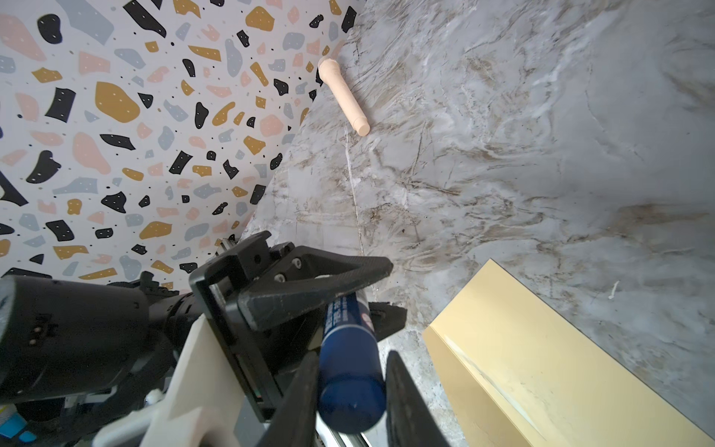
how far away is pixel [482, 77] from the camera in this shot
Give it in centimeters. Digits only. 38.1
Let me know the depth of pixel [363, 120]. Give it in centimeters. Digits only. 47.5
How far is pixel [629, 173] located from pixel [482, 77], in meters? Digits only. 0.218
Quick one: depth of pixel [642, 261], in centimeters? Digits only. 23.7
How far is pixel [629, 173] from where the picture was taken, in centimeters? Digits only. 25.8
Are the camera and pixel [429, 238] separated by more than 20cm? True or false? True.
